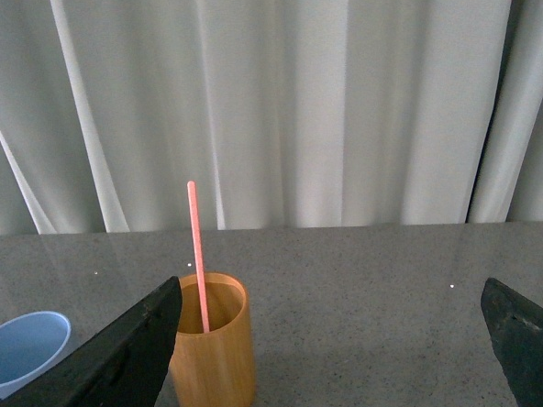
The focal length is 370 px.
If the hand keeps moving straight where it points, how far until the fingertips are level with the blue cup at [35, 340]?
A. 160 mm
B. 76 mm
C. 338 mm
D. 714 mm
A
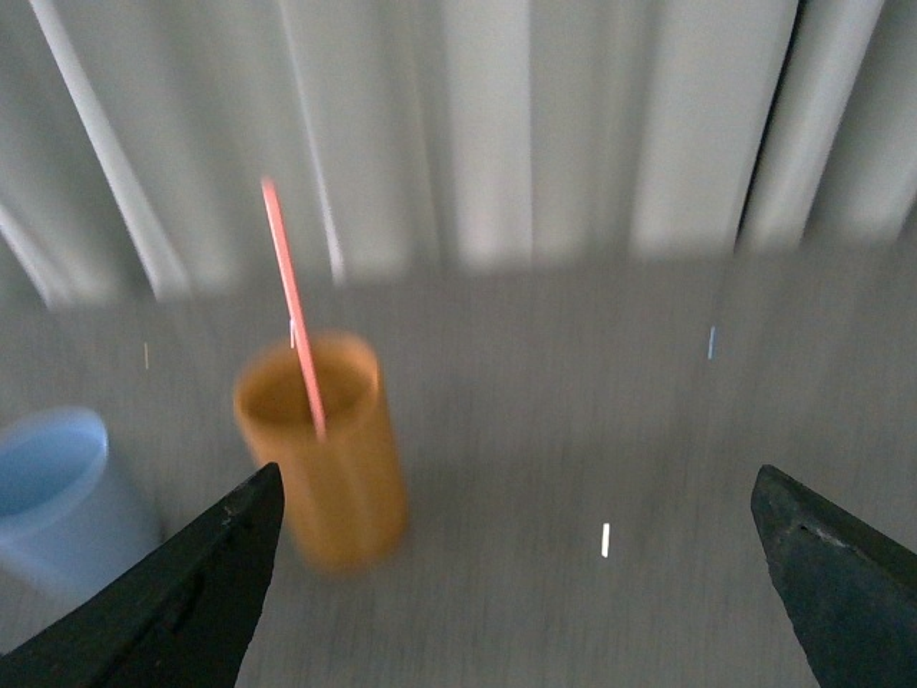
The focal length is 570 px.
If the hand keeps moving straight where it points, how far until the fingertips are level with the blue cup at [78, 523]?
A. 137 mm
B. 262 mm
A
